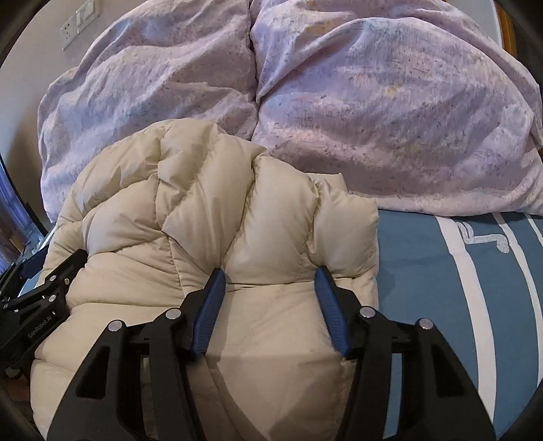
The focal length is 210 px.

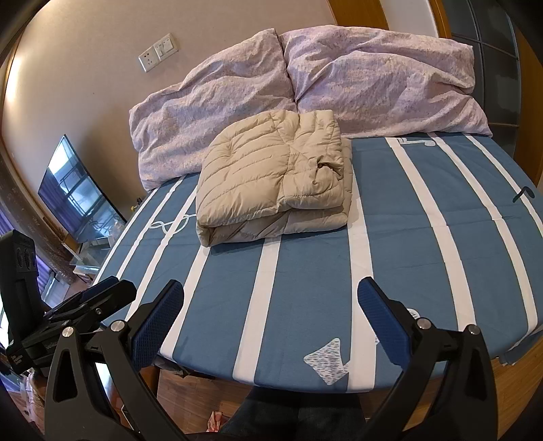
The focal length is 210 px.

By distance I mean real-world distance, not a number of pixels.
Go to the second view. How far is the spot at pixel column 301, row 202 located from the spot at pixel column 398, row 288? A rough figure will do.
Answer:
17 centimetres.
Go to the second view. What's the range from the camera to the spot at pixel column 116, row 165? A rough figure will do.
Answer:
88 centimetres.
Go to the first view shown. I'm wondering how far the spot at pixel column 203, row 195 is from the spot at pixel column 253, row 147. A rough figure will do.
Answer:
5 centimetres.
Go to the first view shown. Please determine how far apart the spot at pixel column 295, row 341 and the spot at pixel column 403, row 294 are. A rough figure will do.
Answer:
12 centimetres.
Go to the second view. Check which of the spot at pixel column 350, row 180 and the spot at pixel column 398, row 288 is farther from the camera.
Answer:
The spot at pixel column 350, row 180.
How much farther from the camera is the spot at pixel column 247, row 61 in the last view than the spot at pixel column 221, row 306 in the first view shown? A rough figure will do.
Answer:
34 centimetres.
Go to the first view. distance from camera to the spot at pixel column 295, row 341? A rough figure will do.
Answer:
8 centimetres.
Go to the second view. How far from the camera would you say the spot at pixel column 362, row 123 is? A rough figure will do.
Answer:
45 centimetres.
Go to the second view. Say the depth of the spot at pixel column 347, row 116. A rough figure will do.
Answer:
45 centimetres.
